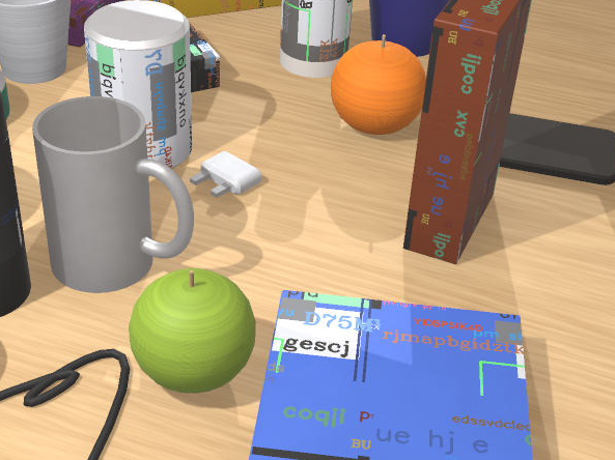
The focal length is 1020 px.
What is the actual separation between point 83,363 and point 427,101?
0.861 feet

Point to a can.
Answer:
(145, 69)

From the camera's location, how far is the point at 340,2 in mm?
859

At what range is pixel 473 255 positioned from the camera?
0.70 m

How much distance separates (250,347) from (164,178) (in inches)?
4.58

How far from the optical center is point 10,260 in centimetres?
61.5

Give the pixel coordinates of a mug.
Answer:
(102, 194)

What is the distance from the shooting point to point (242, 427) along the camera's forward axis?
568 mm

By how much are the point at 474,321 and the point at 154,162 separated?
214 millimetres

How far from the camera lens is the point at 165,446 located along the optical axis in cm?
55.4

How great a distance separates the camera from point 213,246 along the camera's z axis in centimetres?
69.7

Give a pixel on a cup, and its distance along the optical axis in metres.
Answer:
(30, 27), 0.822 metres

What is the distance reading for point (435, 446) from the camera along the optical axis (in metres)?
0.53

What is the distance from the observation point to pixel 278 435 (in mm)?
529

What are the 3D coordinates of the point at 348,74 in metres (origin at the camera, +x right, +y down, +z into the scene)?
(0.032, -0.120, 0.785)

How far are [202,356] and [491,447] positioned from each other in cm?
15.9

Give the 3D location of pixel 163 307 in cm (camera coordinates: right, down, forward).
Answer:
(-7.8, 4.2, 55.2)

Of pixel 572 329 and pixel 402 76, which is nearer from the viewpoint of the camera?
pixel 572 329
